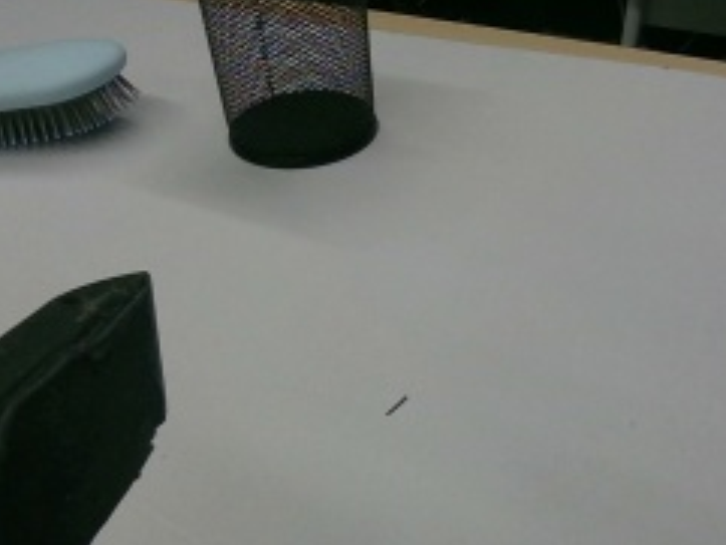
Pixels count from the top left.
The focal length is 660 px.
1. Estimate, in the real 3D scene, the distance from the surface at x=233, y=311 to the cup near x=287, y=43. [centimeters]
Around 12.9 cm
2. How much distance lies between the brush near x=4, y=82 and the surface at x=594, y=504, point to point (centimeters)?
Around 34.9 cm
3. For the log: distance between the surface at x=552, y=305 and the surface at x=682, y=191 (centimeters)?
Around 10.7 cm
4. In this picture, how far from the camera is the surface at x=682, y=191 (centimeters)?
Around 29.7 cm
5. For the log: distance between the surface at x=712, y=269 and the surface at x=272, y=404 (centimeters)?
Around 17.9 cm
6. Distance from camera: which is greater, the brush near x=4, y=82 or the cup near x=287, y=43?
The brush
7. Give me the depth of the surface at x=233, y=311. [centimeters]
Around 25.8 cm
